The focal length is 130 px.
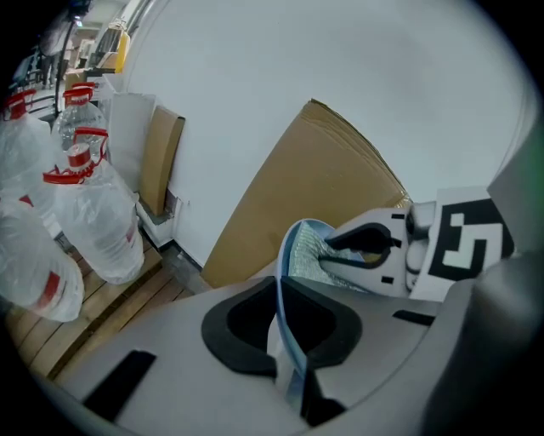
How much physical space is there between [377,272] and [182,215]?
696mm

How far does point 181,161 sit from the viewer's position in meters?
0.408

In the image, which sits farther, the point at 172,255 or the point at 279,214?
the point at 172,255

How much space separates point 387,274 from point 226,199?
433 mm

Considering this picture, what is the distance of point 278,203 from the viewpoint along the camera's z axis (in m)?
0.329

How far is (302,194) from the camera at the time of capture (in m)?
0.299

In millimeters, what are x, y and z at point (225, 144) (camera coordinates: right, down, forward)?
(-140, -208, 333)

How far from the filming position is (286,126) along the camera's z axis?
26.6 cm

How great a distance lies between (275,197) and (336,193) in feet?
0.479

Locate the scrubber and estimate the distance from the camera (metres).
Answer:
(316,255), 0.159 metres

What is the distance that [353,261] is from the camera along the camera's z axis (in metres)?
0.123

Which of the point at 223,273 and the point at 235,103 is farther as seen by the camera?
the point at 223,273

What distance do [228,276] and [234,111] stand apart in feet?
2.133

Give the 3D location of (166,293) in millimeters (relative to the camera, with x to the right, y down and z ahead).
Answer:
(-593, 428, 517)

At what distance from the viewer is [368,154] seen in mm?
216

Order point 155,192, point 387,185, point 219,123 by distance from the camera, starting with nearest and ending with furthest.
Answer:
point 387,185 < point 219,123 < point 155,192

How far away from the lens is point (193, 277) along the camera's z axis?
2.252ft

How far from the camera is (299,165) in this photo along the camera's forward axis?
275 mm
